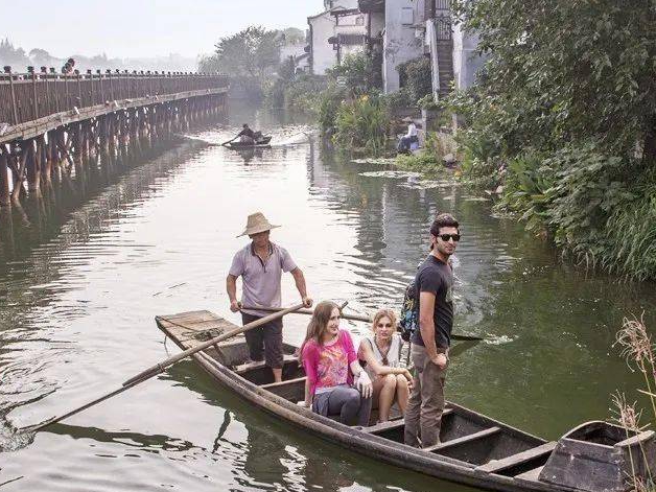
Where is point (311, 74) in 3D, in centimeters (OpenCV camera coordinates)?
(-120, -1280, 7432)

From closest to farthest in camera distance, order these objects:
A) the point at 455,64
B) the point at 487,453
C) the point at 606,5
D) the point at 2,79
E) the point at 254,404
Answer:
1. the point at 487,453
2. the point at 254,404
3. the point at 606,5
4. the point at 2,79
5. the point at 455,64

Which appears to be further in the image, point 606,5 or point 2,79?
point 2,79

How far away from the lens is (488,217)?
2063 centimetres

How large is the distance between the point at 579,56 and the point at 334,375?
762cm

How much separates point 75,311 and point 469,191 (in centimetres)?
1293

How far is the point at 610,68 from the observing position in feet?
46.2

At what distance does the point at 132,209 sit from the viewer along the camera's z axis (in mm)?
24416

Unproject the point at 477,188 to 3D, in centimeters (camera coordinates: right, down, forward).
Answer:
(355, -136, 2337)

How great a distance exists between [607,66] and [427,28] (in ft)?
83.6

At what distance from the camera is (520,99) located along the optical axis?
1697cm

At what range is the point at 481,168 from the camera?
72.8 ft

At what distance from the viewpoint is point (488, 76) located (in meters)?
17.9

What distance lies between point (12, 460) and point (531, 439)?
4.53 meters

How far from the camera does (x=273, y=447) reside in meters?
8.98

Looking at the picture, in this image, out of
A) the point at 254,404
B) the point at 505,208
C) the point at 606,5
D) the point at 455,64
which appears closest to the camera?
the point at 254,404

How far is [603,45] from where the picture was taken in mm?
13924

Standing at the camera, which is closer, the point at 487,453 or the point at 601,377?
the point at 487,453

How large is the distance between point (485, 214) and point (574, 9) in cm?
770

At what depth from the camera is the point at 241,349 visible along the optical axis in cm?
1104

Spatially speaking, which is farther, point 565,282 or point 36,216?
point 36,216

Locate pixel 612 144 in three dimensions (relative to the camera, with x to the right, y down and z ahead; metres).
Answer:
(4.35, -1.55, 15.08)

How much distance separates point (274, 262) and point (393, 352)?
1723 mm
